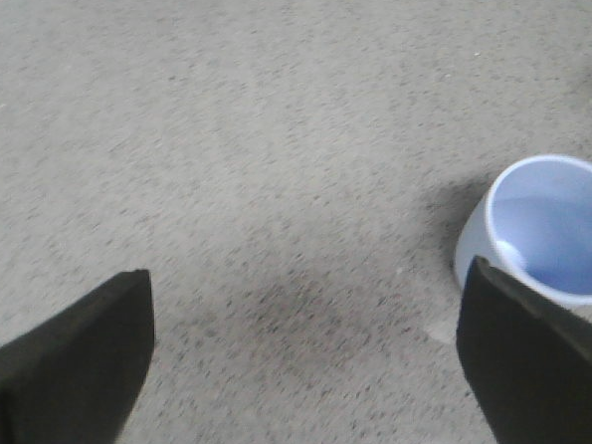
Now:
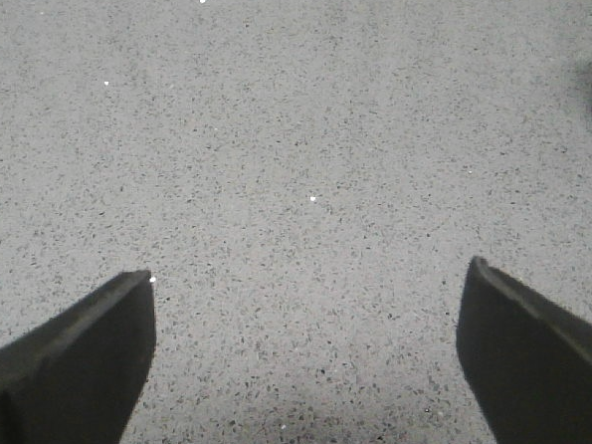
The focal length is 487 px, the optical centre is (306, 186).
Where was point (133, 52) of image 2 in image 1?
out of view
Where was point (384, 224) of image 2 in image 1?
out of view
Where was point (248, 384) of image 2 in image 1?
out of view
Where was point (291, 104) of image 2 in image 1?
hidden
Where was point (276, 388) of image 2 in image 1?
out of view
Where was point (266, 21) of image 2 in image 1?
[58, 207]
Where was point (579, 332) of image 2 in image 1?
on the gripper
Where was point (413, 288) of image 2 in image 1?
out of view
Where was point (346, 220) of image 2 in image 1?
out of view
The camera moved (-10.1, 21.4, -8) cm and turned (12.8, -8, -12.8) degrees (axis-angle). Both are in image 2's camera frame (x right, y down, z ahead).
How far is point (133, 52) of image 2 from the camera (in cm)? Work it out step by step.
In image 1: out of view, so can't triangulate
Depth ≈ 42.5 cm
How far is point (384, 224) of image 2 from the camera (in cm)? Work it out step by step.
In image 1: out of view, so can't triangulate
Depth ≈ 32.2 cm
